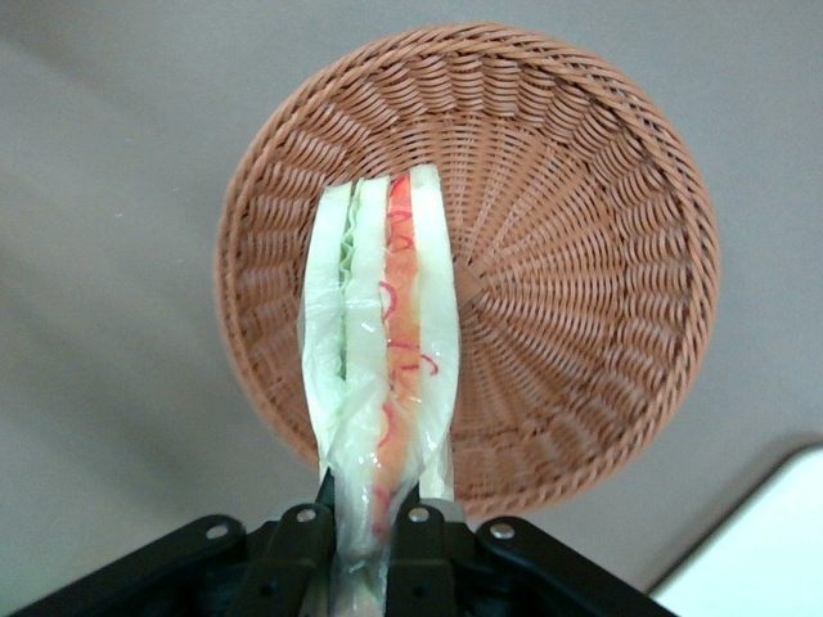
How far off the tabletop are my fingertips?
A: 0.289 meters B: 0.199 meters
B: 0.199 meters
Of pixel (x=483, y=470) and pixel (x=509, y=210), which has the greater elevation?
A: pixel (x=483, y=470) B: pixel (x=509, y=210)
A: pixel (x=483, y=470)
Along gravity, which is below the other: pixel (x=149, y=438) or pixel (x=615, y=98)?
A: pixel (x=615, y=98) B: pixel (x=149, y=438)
B: pixel (x=149, y=438)
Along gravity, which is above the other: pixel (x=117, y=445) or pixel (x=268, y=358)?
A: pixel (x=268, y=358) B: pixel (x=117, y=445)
A: pixel (x=268, y=358)
